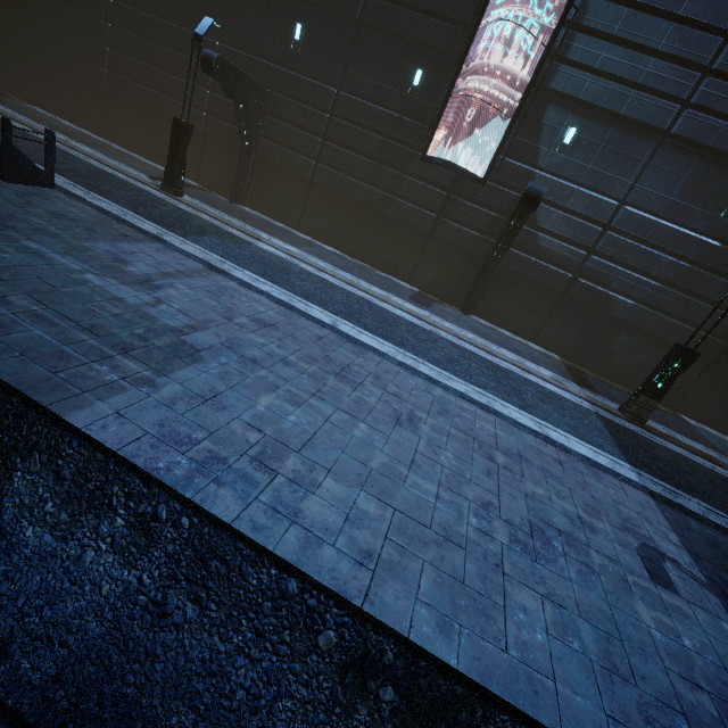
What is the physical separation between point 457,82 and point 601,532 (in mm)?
15188

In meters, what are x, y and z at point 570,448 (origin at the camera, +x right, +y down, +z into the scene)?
(4.12, 1.69, 7.27)

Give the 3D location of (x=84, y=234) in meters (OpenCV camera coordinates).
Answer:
(-5.51, -2.55, 7.18)

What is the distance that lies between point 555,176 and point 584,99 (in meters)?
2.44

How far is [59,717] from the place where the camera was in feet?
8.12

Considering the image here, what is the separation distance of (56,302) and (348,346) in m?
4.61

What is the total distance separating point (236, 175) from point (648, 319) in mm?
18438

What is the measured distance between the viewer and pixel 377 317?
1000 centimetres

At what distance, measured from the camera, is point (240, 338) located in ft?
19.5

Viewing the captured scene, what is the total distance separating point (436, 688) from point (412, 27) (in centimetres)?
1865

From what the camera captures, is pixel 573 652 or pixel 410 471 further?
pixel 410 471

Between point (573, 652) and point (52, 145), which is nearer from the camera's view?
point (573, 652)

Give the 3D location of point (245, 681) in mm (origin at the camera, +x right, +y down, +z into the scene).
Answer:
(-903, 2416, 2766)

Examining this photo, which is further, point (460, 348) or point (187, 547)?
point (460, 348)

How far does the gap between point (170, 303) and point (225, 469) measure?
12.4ft

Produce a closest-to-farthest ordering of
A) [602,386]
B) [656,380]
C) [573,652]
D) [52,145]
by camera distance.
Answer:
[573,652] → [52,145] → [656,380] → [602,386]

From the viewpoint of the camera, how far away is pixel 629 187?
43.4ft

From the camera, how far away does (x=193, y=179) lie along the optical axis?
1844 centimetres

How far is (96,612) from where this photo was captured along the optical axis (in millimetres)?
2859

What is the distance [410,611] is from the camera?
300 cm

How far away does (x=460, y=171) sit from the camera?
13.5 meters

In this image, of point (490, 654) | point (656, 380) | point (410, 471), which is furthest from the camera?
point (656, 380)

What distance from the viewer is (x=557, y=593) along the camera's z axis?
150 inches
